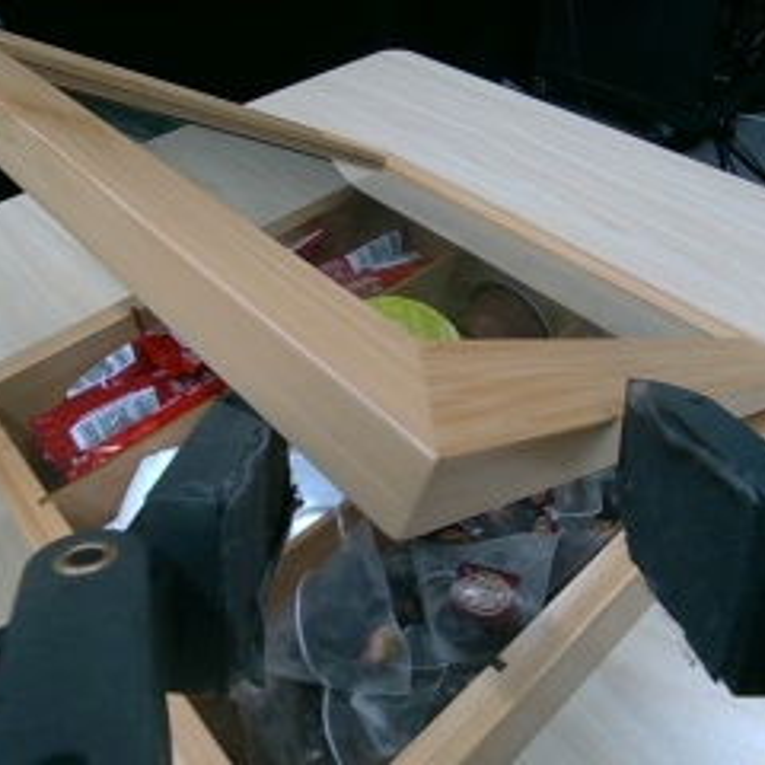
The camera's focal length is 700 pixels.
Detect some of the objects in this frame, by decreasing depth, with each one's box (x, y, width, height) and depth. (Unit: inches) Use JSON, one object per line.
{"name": "red snack packet", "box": [67, 341, 86, 57], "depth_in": 11.3}
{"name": "red snack packet", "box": [134, 325, 70, 51], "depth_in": 10.6}
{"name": "red snack packet", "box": [64, 370, 162, 111], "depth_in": 10.3}
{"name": "red snack packet", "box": [32, 373, 150, 92], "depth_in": 9.9}
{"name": "clear plastic packet", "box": [548, 469, 64, 54], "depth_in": 9.7}
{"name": "clear plastic packet", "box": [459, 500, 83, 42], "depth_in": 9.4}
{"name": "clear plastic packet", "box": [548, 520, 64, 76], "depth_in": 9.4}
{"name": "clear plastic packet", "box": [382, 542, 42, 86], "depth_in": 9.3}
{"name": "clear plastic packet", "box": [322, 666, 124, 99], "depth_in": 8.5}
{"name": "clear plastic packet", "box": [405, 625, 86, 105], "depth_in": 8.4}
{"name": "clear plastic packet", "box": [265, 520, 146, 175], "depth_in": 8.4}
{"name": "clear plastic packet", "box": [411, 532, 147, 131], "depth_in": 8.4}

